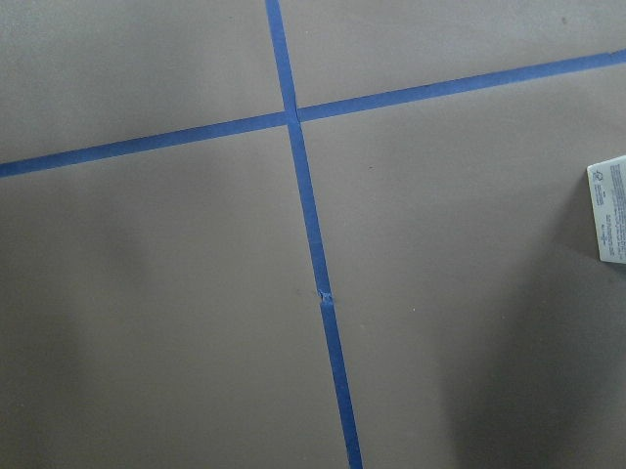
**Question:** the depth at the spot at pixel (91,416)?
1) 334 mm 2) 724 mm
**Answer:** 1

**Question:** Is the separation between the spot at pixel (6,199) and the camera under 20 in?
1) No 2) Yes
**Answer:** 2

